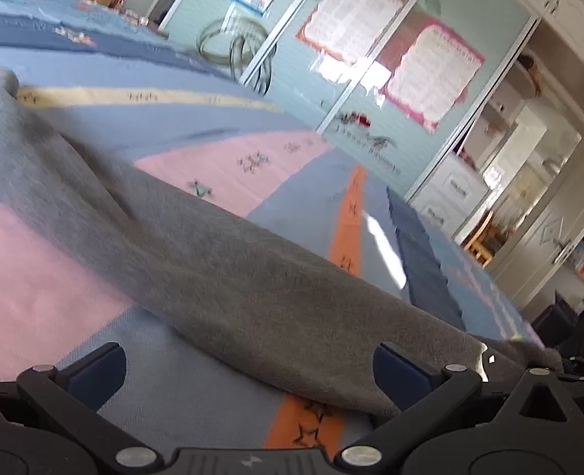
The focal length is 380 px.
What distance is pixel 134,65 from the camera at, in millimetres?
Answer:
About 742 millimetres.
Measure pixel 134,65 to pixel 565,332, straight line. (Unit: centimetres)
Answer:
About 209.9 centimetres.
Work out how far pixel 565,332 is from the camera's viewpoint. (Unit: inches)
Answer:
About 60.7 inches.
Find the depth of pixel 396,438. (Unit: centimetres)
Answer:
About 6.7 centimetres.
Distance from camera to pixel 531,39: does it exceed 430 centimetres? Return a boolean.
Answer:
False
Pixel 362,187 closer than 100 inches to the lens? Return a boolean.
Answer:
True
